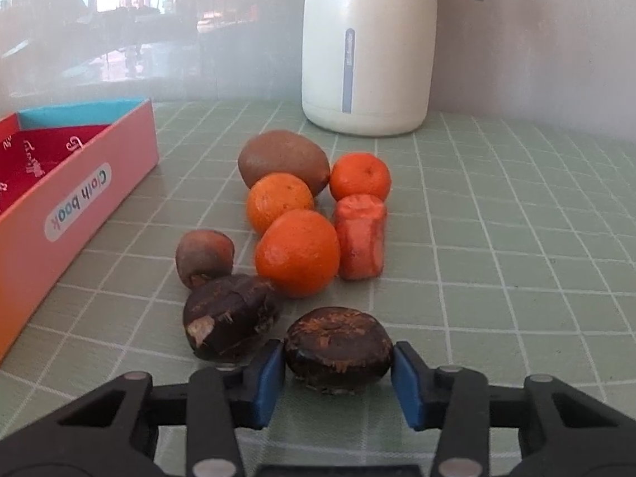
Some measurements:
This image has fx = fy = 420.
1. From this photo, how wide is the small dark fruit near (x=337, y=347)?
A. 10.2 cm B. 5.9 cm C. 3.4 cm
C.
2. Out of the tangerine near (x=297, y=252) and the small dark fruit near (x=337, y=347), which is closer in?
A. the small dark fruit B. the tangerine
A.
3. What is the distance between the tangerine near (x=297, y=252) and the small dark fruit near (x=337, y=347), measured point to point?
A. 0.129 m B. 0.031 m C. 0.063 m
C.
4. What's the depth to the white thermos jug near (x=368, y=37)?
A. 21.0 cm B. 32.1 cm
B.
